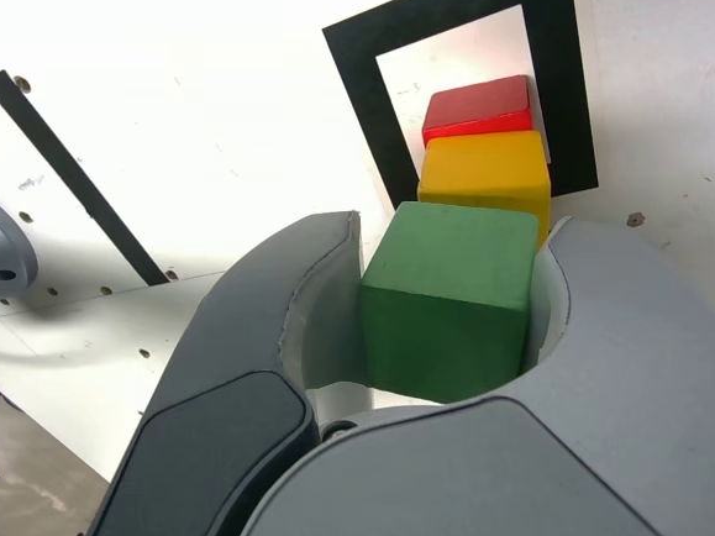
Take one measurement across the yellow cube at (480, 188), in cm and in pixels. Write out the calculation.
Real span ~ 3.9 cm
Endpoints: (419, 188), (550, 188)
Apparent span = 550 - 419 = 131 px
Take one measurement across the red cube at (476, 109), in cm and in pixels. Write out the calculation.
Real span ~ 3.9 cm
Endpoints: (426, 116), (529, 102)
Apparent span = sqrt((529 - 426)**2 + (116 - 102)**2) = 104 px
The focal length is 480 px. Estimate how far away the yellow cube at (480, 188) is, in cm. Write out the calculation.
Depth = focal length * real span / apparent span = 480 * 3.9 / 131 = 14.3 cm
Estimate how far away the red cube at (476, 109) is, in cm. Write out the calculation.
Depth = focal length * real span / apparent span = 480 * 3.9 / 104 = 18.0 cm
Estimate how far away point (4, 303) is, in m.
0.388
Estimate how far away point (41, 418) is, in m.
0.510
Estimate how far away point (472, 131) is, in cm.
17.6
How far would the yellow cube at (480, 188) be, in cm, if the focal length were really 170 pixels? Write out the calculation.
Depth = focal length * real span / apparent span = 170 * 3.9 / 131 = 5.1 cm
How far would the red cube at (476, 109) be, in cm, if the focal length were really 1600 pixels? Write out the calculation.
Depth = focal length * real span / apparent span = 1600 * 3.9 / 104 = 60.0 cm
